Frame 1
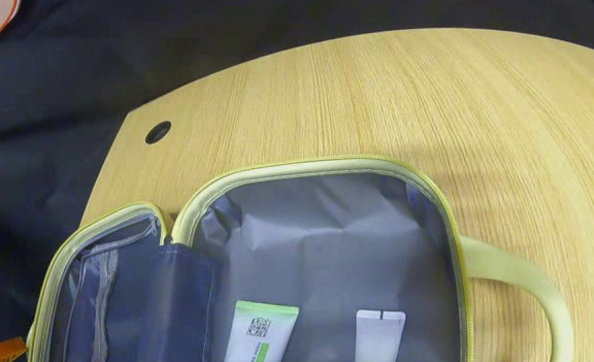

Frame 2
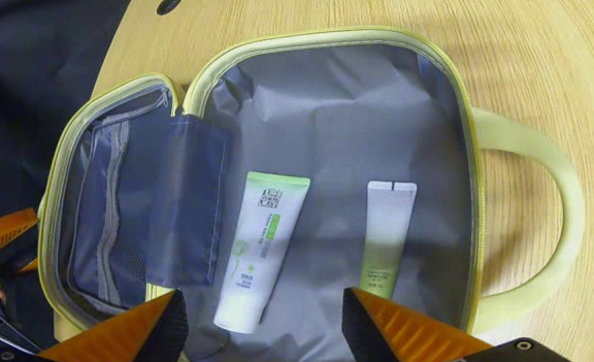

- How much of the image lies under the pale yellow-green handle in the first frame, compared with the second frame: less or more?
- less
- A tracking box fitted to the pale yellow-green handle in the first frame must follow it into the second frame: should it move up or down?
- up
